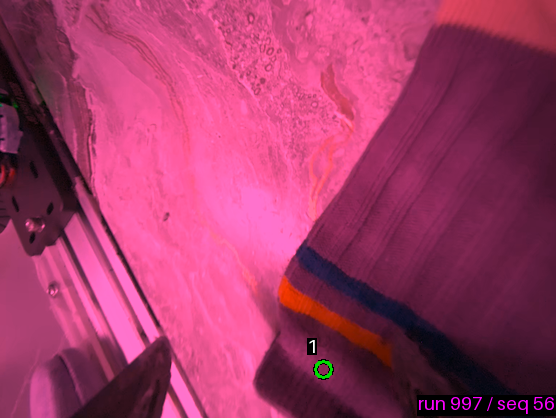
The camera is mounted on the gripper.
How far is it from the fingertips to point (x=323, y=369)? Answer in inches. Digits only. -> 1.2
